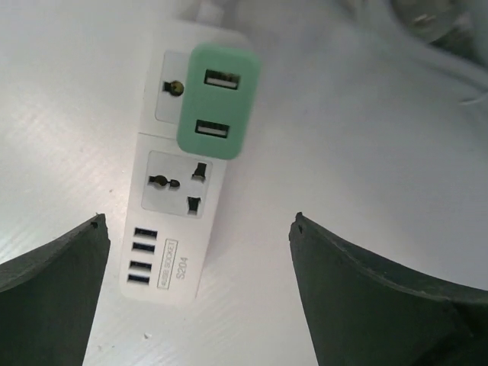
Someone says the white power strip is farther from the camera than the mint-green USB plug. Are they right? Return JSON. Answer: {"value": "yes"}
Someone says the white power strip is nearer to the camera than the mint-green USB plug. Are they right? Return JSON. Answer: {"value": "no"}
